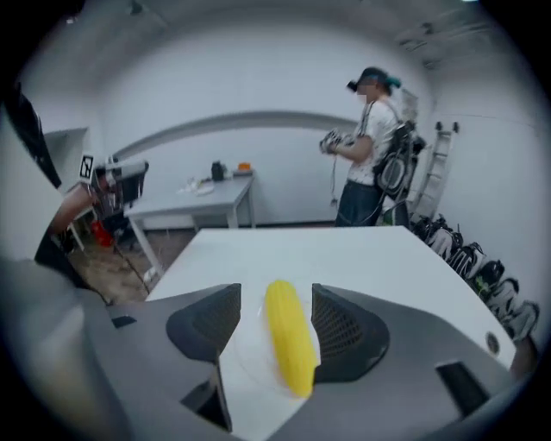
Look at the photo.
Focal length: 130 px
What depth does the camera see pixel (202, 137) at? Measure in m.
Roughly 1.35m
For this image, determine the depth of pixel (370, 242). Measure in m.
Roughly 0.37m
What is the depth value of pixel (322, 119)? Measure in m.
Roughly 1.31m
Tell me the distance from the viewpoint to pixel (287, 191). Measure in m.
Roughly 1.72m
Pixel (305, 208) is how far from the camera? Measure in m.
Roughly 1.84m
